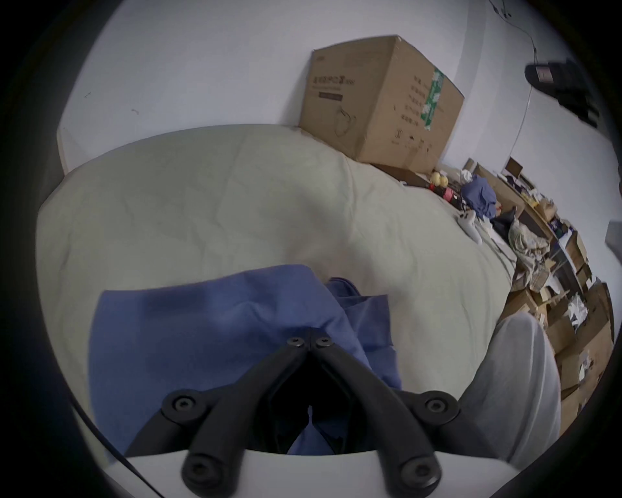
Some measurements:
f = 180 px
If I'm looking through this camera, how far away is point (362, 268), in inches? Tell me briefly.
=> Point (362, 268) sits 9.0 inches from the camera.
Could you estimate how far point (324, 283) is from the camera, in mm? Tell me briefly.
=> In this image, the depth of point (324, 283) is roughly 201 millimeters.
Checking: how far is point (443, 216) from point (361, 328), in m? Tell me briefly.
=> In the real scene, point (443, 216) and point (361, 328) are separated by 0.462 meters, point to point.
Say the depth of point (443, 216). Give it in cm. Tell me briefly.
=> Point (443, 216) appears at a camera distance of 42.8 centimeters.
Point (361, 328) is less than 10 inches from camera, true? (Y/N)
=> Y.
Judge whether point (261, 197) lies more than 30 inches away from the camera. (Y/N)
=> N.
